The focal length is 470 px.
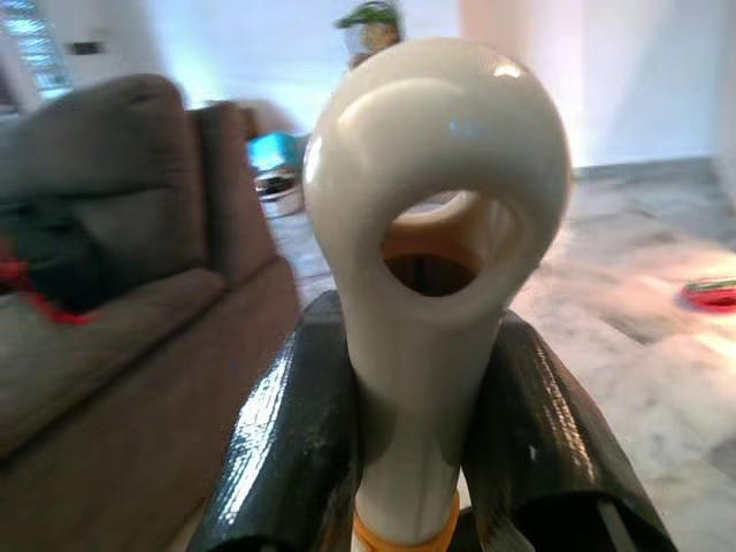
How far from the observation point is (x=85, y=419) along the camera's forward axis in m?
0.785

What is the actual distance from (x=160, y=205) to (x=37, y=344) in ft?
1.046

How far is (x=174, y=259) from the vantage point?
0.906m

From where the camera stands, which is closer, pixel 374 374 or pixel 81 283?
pixel 374 374

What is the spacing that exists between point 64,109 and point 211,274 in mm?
419

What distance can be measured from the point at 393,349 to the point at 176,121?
959 millimetres

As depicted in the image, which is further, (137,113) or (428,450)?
(137,113)

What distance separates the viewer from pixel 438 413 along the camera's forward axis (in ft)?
0.222

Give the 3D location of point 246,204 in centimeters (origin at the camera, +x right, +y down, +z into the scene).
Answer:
(-26.7, -15.1, 102.0)

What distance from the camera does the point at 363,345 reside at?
6.3 cm

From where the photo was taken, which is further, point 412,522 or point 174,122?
point 174,122

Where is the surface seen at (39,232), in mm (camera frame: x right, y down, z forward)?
(-611, -75, 865)

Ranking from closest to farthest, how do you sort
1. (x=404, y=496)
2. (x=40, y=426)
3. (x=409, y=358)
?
1. (x=409, y=358)
2. (x=404, y=496)
3. (x=40, y=426)

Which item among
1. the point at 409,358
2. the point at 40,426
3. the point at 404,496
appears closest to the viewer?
the point at 409,358

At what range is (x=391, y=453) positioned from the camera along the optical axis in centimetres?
7.6

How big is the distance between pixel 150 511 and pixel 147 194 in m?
0.580

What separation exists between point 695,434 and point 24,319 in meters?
1.330

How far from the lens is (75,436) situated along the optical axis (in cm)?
78.1

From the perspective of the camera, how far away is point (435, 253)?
0.219ft

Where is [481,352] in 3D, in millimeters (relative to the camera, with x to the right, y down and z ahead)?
(16, 11, 65)

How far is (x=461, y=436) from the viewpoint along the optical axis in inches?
2.98

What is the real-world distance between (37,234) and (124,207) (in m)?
0.160

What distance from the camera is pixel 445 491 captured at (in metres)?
0.087
